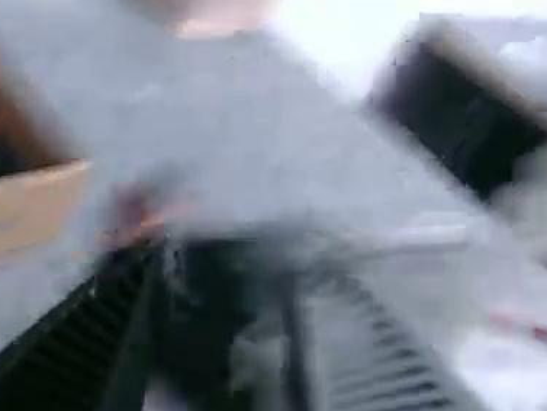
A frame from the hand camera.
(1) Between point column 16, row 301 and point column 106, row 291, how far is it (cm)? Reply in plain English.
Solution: Around 22.4 cm, point to point.
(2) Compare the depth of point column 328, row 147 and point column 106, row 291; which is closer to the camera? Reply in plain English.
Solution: Closer: point column 106, row 291
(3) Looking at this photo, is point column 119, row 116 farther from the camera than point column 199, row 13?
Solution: No
